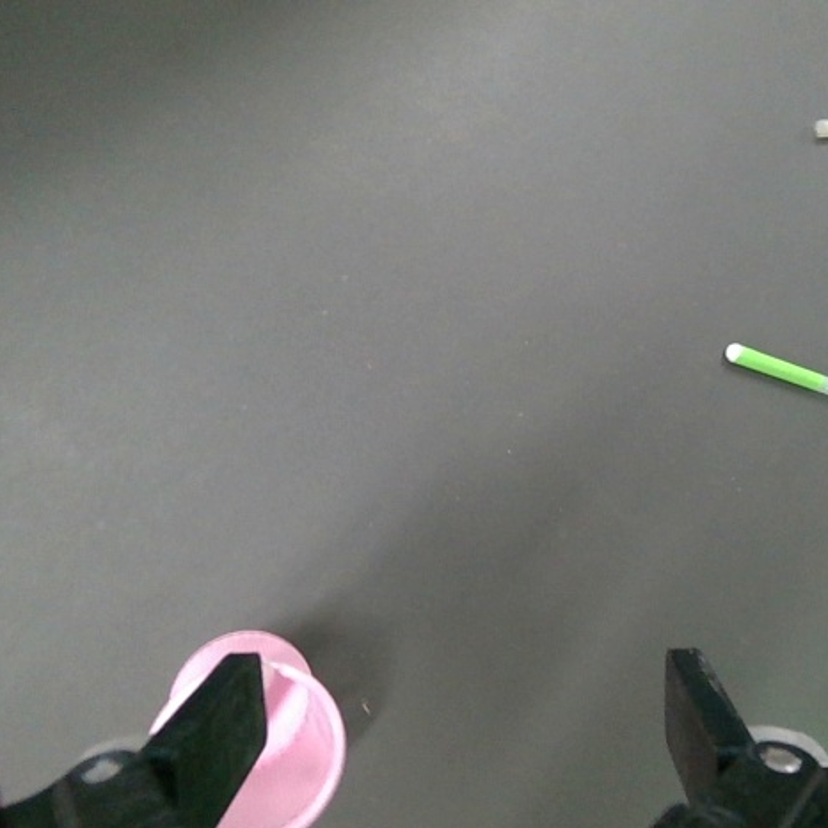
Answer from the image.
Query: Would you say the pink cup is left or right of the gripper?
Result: Left.
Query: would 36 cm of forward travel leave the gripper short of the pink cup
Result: No.
